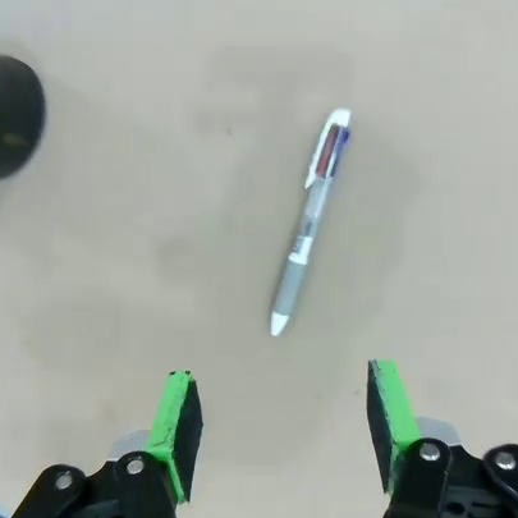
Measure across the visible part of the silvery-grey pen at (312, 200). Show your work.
Actual size ≈ 14.2 cm
Opposite edges: (271, 332), (342, 109)
Size in the image = √((342 − 271)² + (332 − 109)²) = 234 px
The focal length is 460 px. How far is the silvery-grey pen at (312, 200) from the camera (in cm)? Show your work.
Distance from the camera = focal length × actual size / size in the image = 460 × 14.2 / 234 = 27.9 cm
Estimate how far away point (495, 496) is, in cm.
8.6
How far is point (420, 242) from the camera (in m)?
0.283
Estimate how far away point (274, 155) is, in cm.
26.1
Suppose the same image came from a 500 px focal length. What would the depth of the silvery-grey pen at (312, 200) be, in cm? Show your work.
Distance from the camera = focal length × actual size / size in the image = 500 × 14.2 / 234 = 30.3 cm
